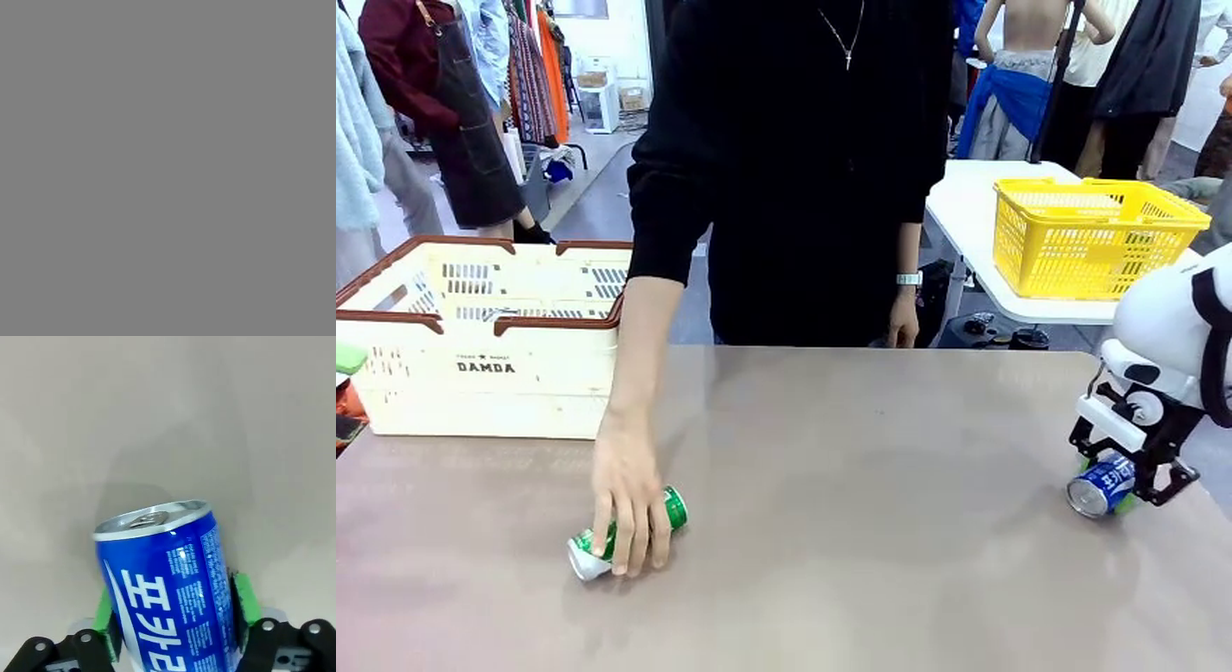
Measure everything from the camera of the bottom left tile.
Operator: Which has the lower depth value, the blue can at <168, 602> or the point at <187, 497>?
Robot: blue can at <168, 602>
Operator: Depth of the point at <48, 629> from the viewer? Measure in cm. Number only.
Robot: 16.6
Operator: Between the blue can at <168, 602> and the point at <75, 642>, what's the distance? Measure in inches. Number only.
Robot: 1.4
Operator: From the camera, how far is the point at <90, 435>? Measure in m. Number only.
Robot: 0.151
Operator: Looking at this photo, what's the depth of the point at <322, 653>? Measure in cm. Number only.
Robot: 8.6
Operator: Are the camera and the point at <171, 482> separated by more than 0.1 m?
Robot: yes
